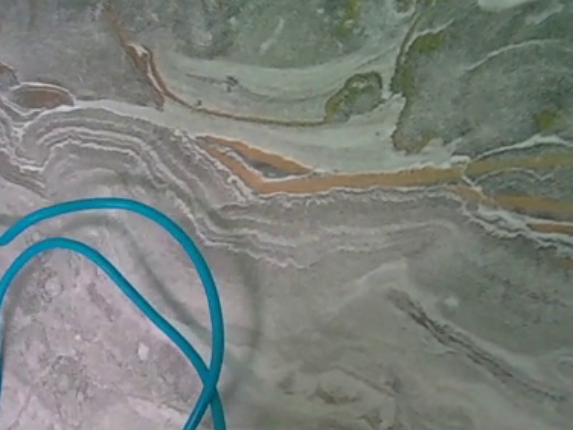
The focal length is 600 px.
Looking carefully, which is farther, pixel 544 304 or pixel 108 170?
pixel 108 170

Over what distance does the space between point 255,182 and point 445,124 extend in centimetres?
3.1

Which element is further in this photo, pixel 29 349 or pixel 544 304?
pixel 29 349

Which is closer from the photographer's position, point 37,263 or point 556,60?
point 556,60

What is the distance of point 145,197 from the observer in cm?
10.8

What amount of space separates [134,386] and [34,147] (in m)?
0.053

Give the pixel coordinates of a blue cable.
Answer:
(113,203)

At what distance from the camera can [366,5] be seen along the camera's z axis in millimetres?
100

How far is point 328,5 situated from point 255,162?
28 mm

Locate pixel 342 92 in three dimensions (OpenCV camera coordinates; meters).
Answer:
(0.009, -0.020, 0.099)

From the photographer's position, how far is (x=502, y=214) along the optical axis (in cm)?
8.9

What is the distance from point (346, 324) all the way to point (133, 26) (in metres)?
0.069

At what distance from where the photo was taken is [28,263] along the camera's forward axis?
11.5cm

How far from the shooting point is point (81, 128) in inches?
4.54

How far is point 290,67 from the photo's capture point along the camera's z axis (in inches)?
4.05

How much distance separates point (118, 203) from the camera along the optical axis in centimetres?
10.9

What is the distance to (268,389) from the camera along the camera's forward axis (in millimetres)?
96

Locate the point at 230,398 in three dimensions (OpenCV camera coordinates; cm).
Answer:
(-0.9, 3.1, 9.7)
